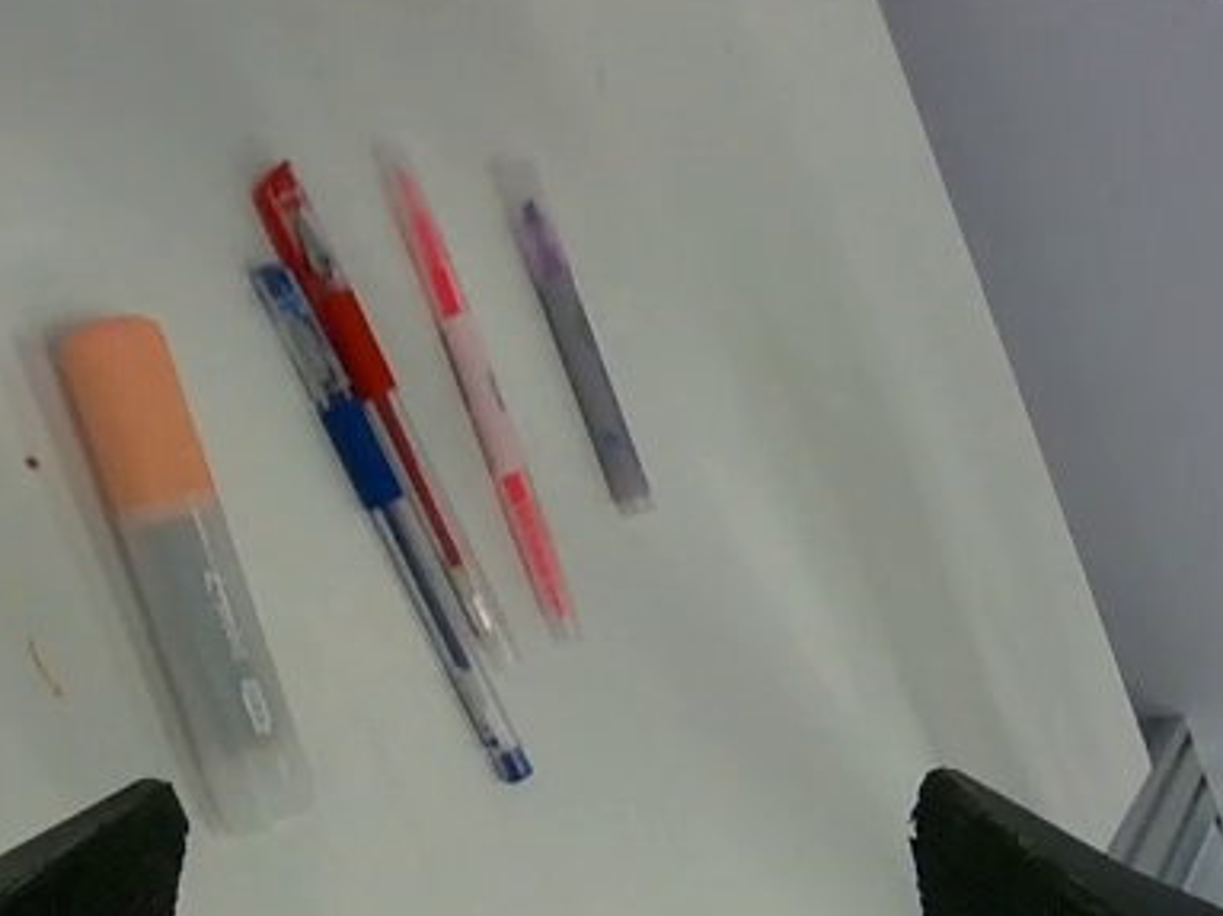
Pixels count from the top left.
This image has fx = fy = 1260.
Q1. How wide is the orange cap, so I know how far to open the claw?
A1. About 23 millimetres across.

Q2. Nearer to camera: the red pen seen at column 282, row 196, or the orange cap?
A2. The orange cap, it seems.

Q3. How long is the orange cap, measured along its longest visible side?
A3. I'd guess 42 millimetres.

